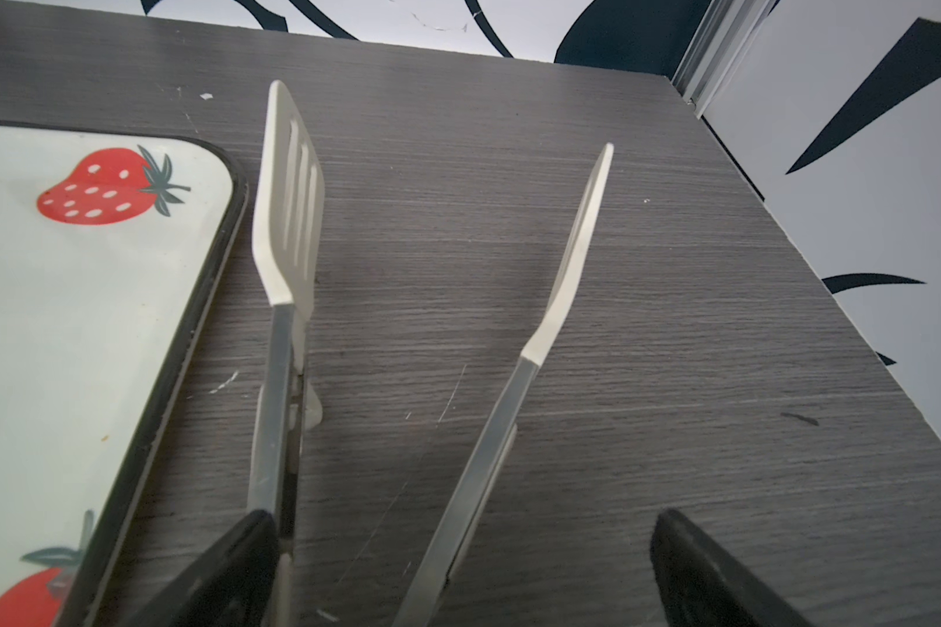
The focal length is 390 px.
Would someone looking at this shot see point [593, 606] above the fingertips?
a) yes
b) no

b

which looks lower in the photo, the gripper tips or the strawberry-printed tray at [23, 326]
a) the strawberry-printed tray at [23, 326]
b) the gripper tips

b

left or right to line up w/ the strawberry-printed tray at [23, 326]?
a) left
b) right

a

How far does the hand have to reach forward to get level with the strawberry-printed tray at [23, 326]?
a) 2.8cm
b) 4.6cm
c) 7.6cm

c

